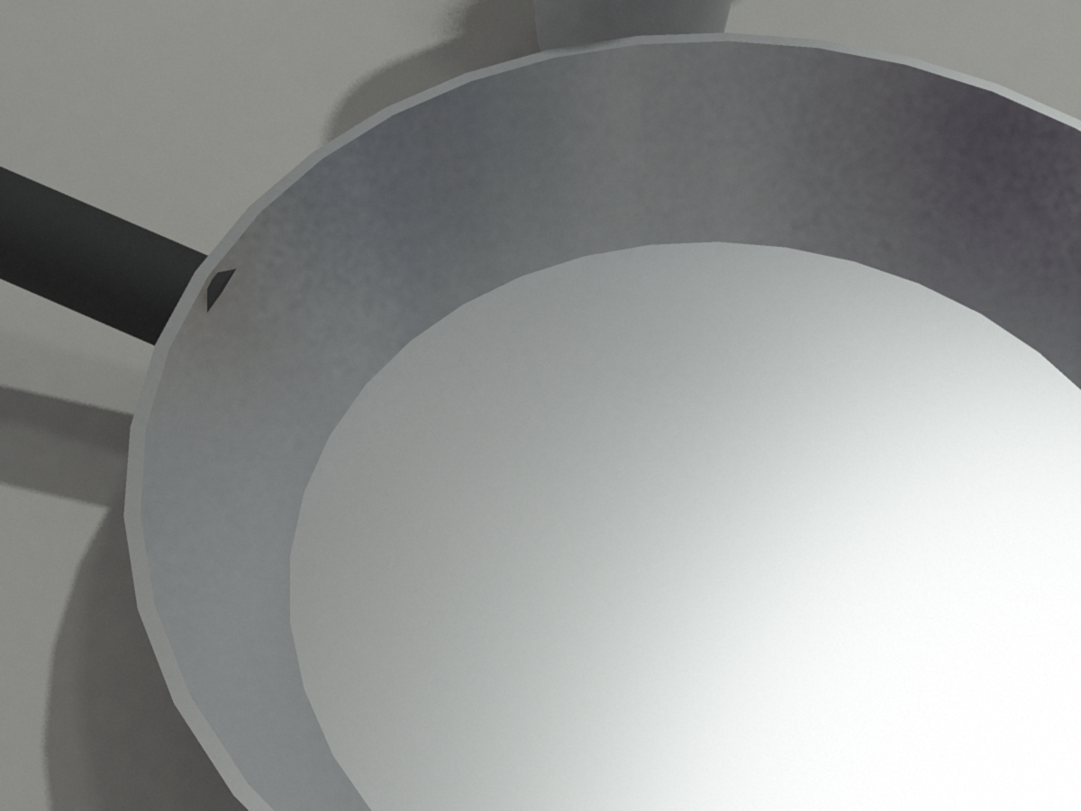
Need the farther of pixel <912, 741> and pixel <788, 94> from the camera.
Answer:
pixel <788, 94>
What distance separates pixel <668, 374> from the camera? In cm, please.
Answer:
~43.1 centimetres
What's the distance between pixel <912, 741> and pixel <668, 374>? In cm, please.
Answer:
~10.2 centimetres
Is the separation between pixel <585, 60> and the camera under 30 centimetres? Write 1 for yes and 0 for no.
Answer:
0
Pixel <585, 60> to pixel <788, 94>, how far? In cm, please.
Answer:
~4.8 centimetres
